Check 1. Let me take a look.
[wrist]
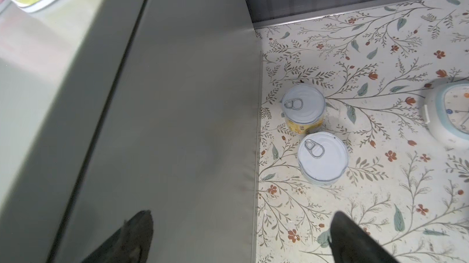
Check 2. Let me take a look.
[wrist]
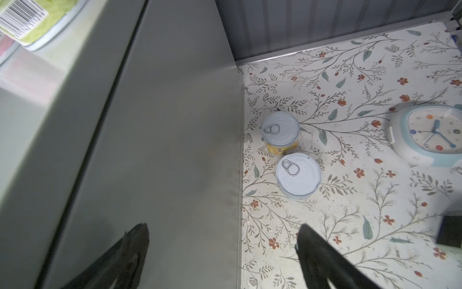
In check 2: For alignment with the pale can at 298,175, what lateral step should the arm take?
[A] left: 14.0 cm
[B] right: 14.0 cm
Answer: [B] right: 14.0 cm
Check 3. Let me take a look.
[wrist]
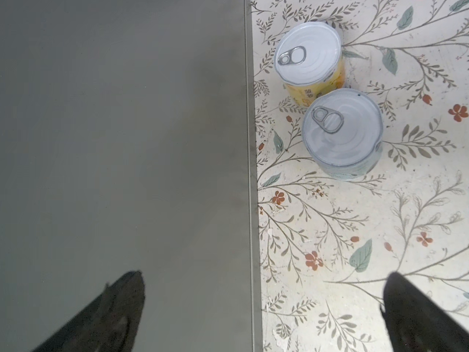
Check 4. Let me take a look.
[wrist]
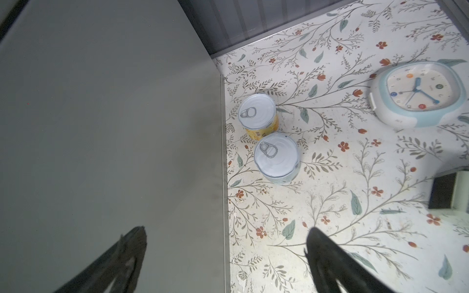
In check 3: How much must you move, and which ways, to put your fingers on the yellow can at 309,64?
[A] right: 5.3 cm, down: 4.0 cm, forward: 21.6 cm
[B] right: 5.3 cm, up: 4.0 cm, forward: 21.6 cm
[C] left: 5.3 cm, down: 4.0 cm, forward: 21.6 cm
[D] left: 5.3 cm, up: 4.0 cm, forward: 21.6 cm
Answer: [B] right: 5.3 cm, up: 4.0 cm, forward: 21.6 cm
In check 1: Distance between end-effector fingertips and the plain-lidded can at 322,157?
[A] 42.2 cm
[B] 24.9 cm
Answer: [B] 24.9 cm
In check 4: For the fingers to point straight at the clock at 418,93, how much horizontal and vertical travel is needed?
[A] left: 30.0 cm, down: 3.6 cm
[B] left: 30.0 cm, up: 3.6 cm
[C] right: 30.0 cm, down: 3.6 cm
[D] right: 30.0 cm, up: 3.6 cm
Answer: [D] right: 30.0 cm, up: 3.6 cm
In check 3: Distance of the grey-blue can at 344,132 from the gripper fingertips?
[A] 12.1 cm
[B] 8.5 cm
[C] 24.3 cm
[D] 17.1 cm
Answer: [D] 17.1 cm
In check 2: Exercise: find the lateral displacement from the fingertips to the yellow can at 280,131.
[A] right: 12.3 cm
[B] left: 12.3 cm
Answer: [A] right: 12.3 cm
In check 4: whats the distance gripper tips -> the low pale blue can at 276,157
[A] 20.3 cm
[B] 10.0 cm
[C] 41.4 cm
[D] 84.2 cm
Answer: [A] 20.3 cm
